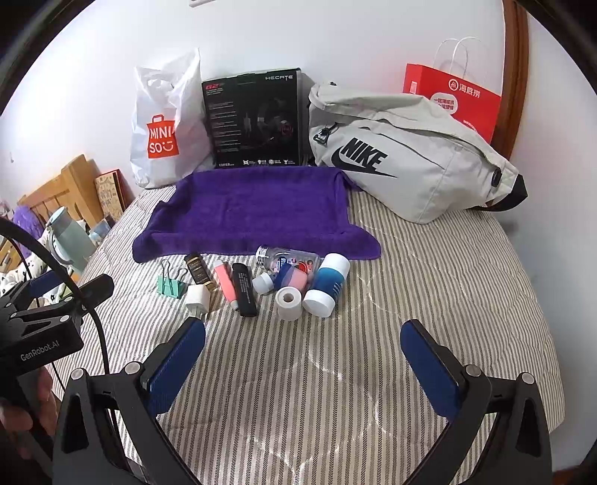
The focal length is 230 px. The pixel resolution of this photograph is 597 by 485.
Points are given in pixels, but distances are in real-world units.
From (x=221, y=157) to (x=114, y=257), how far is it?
13.29 inches

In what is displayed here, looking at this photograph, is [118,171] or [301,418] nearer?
[301,418]

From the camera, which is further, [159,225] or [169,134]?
[169,134]

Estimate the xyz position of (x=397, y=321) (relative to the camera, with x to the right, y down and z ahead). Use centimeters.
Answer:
(11.5, 8.2, 25.6)

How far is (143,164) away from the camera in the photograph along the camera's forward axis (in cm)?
43.8

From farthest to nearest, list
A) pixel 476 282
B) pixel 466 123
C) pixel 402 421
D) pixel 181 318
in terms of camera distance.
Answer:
pixel 466 123, pixel 476 282, pixel 181 318, pixel 402 421

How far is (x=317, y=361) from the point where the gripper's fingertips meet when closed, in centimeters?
12.5

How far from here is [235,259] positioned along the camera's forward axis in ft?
1.081

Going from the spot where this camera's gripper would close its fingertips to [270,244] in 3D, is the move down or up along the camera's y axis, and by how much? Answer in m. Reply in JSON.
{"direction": "up", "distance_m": 0.049}

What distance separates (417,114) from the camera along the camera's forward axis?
30.7 centimetres

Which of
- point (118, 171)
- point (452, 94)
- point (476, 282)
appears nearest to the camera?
point (476, 282)

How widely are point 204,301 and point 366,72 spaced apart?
562mm

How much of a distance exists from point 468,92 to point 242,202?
0.541m

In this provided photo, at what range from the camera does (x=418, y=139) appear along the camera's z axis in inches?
11.88

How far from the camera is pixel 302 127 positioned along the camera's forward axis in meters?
0.452

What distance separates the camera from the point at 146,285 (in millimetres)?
299

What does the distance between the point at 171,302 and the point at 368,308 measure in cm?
26.5

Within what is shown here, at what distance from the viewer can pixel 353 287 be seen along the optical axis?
0.292 meters

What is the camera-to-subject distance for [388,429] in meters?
0.170

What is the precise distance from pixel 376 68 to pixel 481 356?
1.936 ft

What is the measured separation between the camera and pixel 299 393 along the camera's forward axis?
20.2 centimetres

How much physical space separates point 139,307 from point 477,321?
48.7 centimetres

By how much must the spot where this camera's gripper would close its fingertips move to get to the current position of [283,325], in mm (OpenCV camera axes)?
(-24, 46, 129)

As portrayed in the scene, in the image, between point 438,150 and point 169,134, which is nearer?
point 438,150

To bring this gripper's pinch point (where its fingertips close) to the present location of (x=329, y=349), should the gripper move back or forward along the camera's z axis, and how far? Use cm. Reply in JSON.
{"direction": "forward", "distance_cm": 10.6}

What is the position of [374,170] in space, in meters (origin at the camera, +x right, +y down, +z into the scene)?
(0.123, -0.146, 0.369)

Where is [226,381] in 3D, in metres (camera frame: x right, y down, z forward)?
(-0.082, 0.137, 0.210)
